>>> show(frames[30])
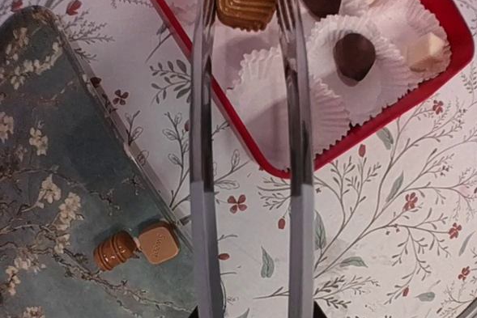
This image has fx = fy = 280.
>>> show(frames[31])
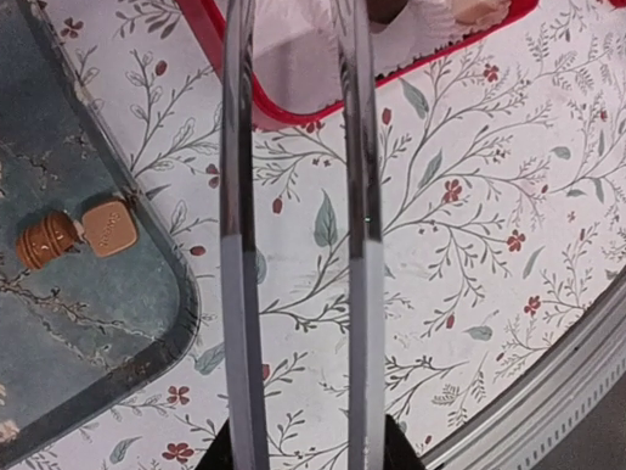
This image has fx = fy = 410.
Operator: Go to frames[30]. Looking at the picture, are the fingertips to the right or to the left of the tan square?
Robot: right
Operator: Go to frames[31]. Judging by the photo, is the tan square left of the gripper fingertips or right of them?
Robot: left
